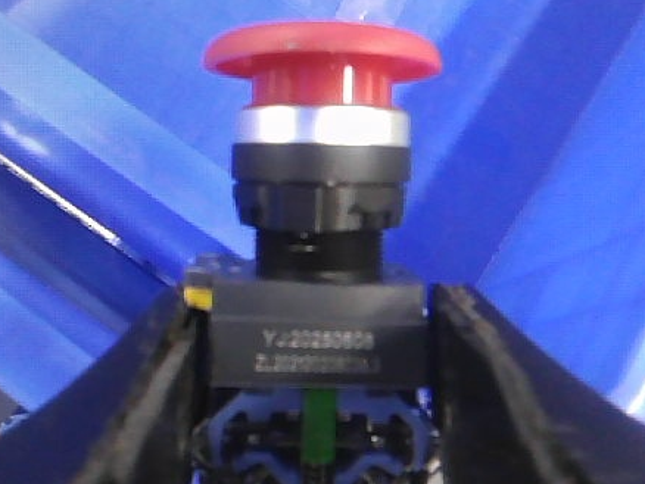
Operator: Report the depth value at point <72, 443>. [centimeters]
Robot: Approx. 7 cm
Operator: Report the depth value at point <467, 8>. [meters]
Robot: Approx. 0.39 m
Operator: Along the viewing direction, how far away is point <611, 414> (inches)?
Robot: Approx. 3 in
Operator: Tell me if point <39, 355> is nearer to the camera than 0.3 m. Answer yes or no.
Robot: Yes
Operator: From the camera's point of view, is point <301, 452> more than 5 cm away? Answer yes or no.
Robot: Yes
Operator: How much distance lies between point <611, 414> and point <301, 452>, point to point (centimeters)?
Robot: Approx. 5 cm
